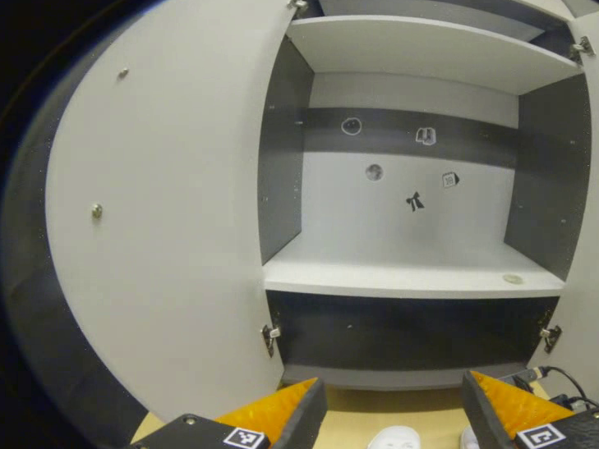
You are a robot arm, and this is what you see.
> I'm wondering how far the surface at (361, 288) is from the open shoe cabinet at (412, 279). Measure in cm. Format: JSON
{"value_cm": 7.9}
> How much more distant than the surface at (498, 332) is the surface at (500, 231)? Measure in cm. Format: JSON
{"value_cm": 7.0}
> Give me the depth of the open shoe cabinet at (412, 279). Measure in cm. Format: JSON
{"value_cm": 33.9}
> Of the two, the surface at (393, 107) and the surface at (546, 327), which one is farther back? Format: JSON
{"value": "surface at (393, 107)"}
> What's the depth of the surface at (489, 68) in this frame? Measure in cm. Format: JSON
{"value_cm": 33.4}
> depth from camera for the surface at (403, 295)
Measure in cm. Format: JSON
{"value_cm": 31.4}
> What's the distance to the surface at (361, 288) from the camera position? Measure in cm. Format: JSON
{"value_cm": 32.8}
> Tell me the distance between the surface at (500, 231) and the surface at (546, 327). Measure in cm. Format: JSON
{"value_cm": 28.4}
